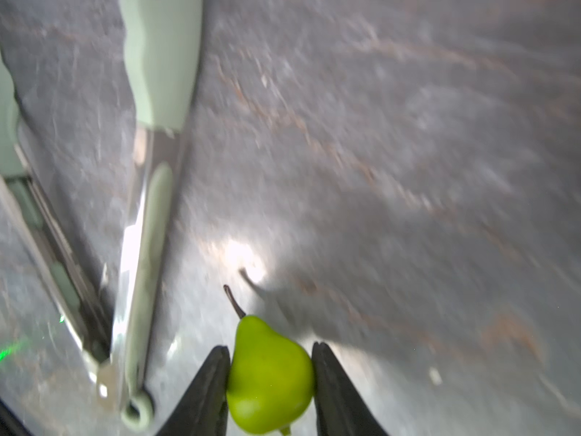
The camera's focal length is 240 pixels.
Going straight from the green pear near x=268, y=377 to the spot at pixel x=298, y=247 covers 0.044 meters.
A straight line from the spot at pixel x=280, y=253 to the spot at pixel x=80, y=122 would be 0.116 meters long.
The difference in camera distance, the spot at pixel x=298, y=247 minus the green pear near x=268, y=377, is 0.026 meters.
